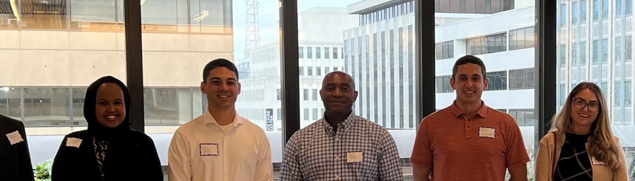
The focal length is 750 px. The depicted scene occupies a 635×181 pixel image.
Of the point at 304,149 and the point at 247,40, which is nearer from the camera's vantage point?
the point at 304,149

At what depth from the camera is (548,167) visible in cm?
360

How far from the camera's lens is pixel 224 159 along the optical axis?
3.74m

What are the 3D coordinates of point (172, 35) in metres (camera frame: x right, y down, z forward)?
(-0.93, -0.36, 5.04)

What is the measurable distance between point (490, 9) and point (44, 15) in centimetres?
301

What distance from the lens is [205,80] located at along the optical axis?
12.6 ft

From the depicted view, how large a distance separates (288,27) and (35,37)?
1.55 metres

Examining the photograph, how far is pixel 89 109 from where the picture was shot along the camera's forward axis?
374cm

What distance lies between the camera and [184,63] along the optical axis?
5.07 m

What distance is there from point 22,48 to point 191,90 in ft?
3.39

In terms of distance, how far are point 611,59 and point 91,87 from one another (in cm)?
383

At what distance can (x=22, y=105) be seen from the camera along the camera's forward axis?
4.90m

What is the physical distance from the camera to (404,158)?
17.9ft

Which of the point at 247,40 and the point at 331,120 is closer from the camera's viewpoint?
the point at 331,120

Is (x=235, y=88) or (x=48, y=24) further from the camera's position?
(x=48, y=24)

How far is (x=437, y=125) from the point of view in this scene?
3.87m

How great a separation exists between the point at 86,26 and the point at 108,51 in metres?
0.20

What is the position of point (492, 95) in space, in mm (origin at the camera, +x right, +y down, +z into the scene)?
(1313, 42, 5511)

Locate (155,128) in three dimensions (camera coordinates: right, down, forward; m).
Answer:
(-1.04, 0.24, 5.05)

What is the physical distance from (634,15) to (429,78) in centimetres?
181

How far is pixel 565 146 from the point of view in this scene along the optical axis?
141 inches
